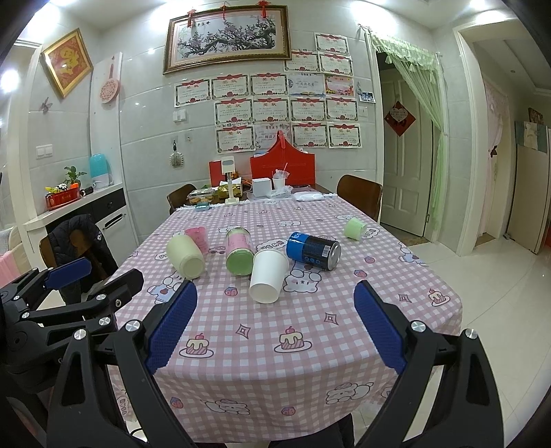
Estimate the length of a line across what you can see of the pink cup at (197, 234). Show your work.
Actual span ≈ 7.0 cm
Opposite edges: (192, 228), (209, 247)
Span in the image = √((209 - 192)² + (247 - 228)²) = 25 px
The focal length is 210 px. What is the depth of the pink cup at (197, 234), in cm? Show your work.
Distance = focal length × actual span / span in the image = 210 × 7.0 / 25 = 58.8 cm
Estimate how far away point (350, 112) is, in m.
1.418
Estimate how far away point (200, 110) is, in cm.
131.5
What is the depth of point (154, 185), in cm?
146.1
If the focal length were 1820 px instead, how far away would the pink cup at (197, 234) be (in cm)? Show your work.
Distance = focal length × actual span / span in the image = 1820 × 7.0 / 25 = 509.6 cm
